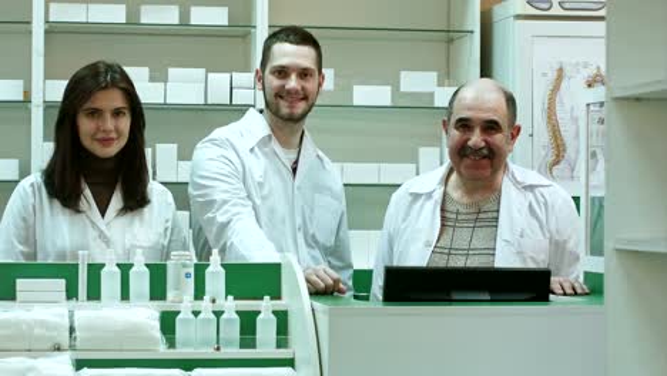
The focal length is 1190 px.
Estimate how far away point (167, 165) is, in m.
5.086
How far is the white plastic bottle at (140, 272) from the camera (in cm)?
300.8
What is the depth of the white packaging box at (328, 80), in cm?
532.4
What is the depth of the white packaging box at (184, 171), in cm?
509.4
